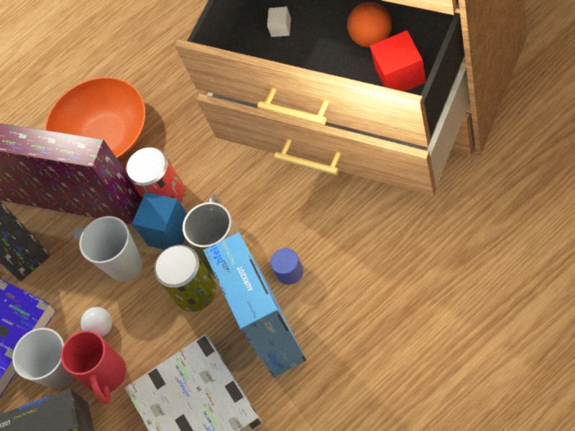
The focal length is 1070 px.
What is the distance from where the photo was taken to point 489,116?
5.811ft

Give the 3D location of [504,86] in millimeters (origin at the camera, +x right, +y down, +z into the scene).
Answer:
(370, -220, 1818)

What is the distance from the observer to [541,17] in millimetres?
1889

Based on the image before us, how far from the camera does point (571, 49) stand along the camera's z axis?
1.845 metres

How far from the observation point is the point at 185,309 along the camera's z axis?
176.0 cm

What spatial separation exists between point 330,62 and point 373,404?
526 millimetres

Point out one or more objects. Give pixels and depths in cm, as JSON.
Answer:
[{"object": "ball", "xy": [369, 24], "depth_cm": 155.4}]

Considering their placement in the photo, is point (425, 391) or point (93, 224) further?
point (93, 224)

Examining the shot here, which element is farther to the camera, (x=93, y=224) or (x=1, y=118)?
(x=1, y=118)

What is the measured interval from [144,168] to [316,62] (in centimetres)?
36.3

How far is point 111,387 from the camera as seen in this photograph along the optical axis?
1722 millimetres

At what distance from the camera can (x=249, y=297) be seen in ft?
4.987

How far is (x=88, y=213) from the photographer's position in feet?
6.184

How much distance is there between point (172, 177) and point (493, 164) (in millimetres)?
539

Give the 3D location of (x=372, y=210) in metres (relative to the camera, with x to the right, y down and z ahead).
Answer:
(0.142, -0.008, 1.784)

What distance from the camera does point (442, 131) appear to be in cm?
156.9

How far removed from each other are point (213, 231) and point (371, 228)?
0.267m

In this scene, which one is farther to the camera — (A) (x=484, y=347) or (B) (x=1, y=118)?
(B) (x=1, y=118)
